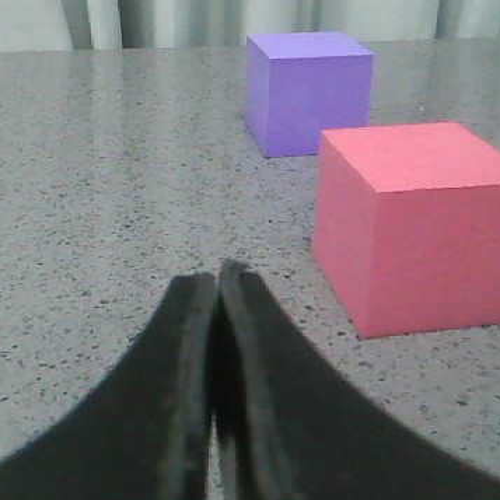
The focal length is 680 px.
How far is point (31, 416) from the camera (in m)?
0.214
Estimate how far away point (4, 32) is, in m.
0.619
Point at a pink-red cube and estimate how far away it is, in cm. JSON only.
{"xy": [426, 212], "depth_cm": 23.2}
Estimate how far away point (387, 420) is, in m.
0.073
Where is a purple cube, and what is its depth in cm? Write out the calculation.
Pixel: (307, 77)
Endpoints: (247, 94), (369, 94)
Apparent size = 369 − 247 = 122 px
Physical size ≈ 7.6 cm
Distance = focal length × physical size / apparent size = 680 × 7.6 / 122 = 42.4 cm
